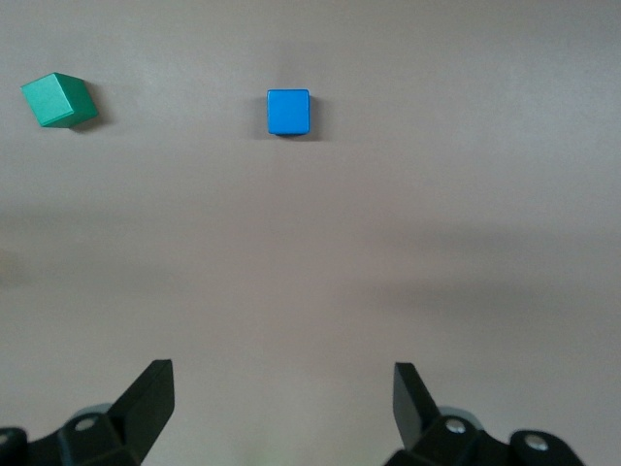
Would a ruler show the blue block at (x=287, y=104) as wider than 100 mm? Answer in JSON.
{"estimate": false}
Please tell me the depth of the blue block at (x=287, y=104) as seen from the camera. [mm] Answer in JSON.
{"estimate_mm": 436}
